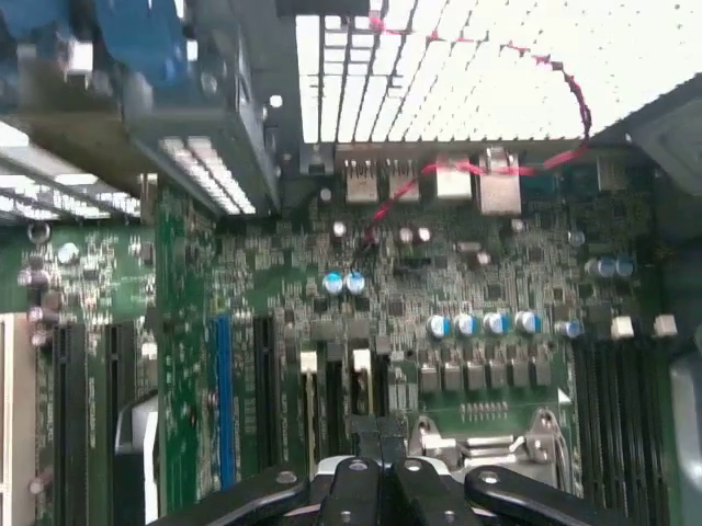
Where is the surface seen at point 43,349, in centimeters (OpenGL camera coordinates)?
(-12.9, -3.4, -18.1)

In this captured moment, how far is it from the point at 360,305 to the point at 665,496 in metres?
0.166

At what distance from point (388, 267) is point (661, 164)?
0.111 meters

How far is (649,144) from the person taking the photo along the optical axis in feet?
0.509

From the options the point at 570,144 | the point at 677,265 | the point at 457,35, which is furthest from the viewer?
the point at 677,265

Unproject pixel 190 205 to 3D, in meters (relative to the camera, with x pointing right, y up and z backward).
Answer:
(-0.053, 0.021, -0.145)

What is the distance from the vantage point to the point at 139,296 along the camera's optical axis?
18.8cm

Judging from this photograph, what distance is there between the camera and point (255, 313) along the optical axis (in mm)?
190

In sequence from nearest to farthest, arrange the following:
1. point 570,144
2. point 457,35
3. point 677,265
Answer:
point 457,35 < point 570,144 < point 677,265

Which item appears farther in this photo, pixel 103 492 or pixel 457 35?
pixel 103 492

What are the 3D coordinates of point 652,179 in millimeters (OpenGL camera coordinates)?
(147, 44, -208)

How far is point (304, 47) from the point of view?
99mm

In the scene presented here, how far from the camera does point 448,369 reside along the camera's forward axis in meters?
0.190

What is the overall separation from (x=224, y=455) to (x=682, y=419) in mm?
208

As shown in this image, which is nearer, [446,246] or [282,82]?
[282,82]

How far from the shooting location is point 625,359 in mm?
198

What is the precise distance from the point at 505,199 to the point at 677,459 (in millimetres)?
150

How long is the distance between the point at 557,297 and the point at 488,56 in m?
0.130

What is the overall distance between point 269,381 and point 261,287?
4.1 centimetres

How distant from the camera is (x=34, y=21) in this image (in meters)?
0.078

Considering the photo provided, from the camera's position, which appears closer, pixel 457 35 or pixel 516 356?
pixel 457 35

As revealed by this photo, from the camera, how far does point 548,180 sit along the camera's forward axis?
19.9cm

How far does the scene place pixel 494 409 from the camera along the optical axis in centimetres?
19.5
